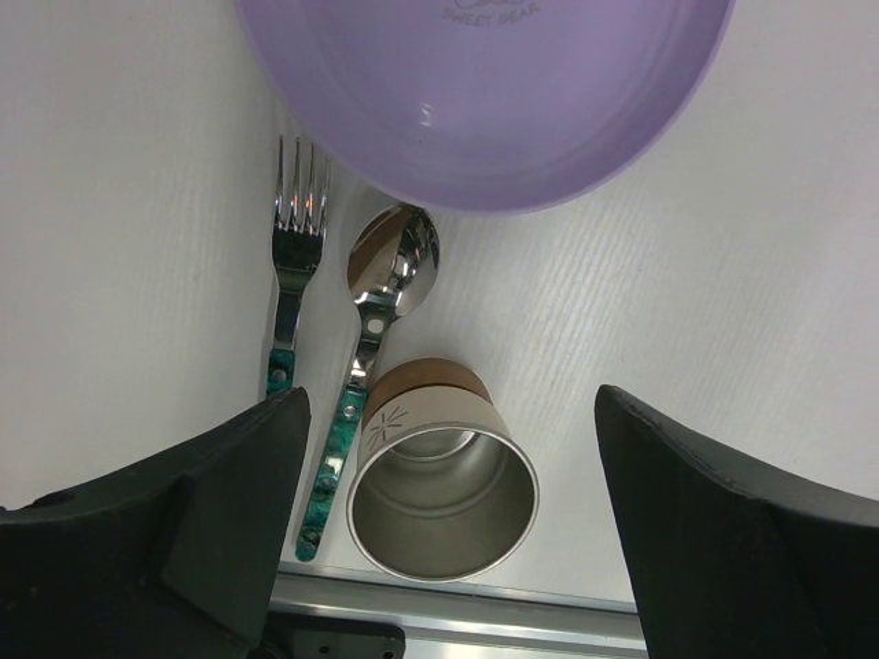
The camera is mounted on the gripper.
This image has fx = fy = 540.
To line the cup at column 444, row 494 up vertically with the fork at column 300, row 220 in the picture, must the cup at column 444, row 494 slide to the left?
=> Yes
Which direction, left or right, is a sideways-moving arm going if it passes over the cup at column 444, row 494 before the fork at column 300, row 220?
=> Left
